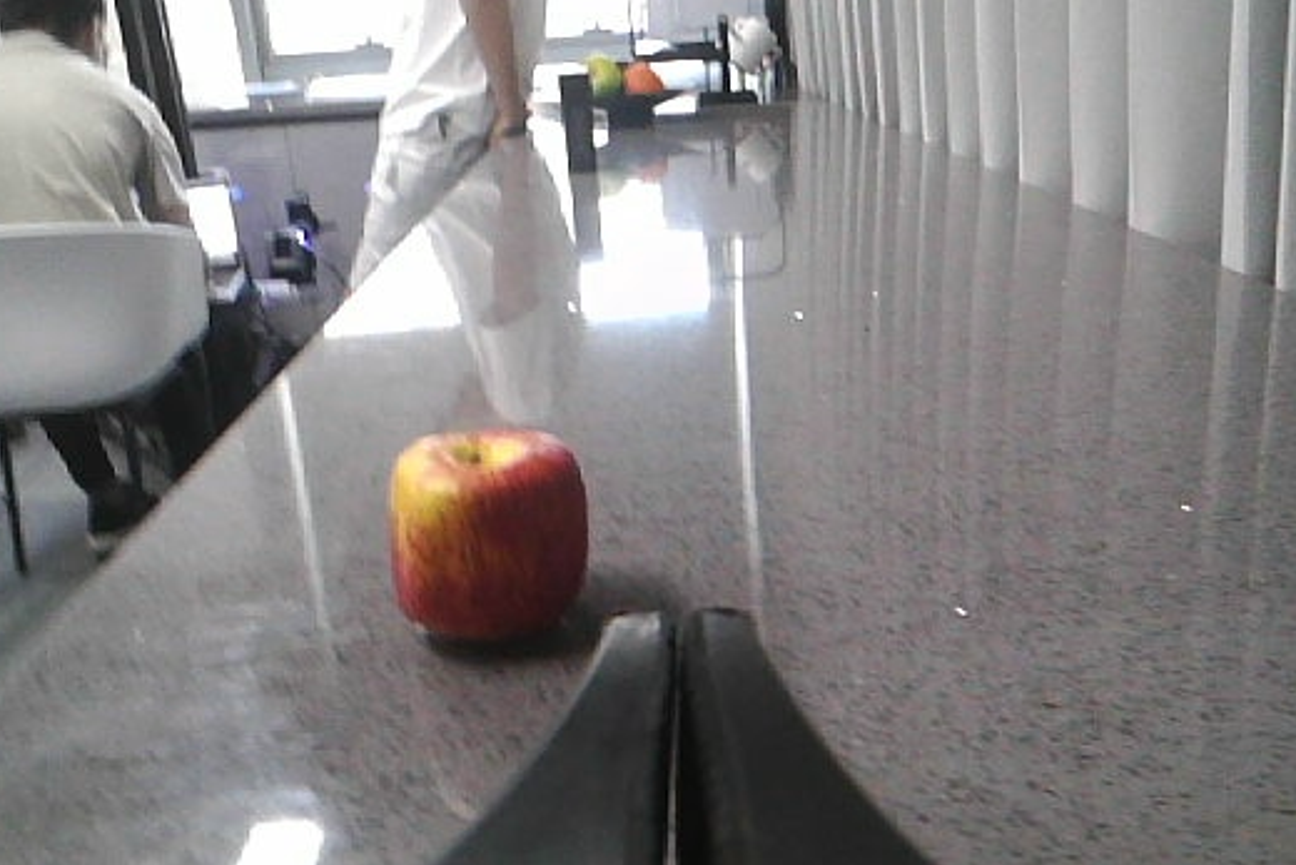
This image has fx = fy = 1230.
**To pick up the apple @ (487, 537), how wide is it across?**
2.6 inches

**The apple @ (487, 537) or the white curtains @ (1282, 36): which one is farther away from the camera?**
the white curtains

